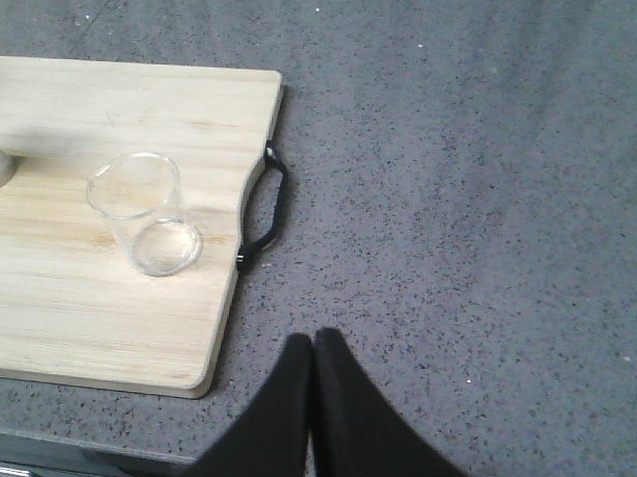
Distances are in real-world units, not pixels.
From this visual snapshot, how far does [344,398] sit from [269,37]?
1.521 feet

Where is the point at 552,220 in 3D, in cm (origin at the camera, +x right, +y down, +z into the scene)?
(15.9, -1.2, 34.8)

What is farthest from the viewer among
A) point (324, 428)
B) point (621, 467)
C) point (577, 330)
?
point (577, 330)

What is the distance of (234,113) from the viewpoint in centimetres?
39.4

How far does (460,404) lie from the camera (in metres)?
0.274

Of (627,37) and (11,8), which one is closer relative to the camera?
(627,37)

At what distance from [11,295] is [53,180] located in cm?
9.4

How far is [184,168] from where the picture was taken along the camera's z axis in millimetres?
360

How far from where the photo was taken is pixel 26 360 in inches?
10.69

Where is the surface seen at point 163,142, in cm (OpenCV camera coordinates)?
(-11.4, -7.1, 37.7)

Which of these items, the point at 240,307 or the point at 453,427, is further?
the point at 240,307

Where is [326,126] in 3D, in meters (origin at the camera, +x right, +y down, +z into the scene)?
(0.006, -0.091, 0.411)

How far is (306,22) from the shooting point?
0.504 metres

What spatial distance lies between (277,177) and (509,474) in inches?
9.37

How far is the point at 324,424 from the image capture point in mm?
89

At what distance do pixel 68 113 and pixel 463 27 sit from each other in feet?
1.199

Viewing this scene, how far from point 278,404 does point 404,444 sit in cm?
2.1

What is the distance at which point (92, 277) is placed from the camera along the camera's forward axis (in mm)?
305

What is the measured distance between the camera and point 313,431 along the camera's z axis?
0.098 m

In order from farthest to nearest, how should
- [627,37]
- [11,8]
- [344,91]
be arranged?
[11,8]
[627,37]
[344,91]

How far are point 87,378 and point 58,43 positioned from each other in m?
0.364

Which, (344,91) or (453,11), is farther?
(453,11)

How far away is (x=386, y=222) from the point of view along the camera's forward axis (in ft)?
1.147
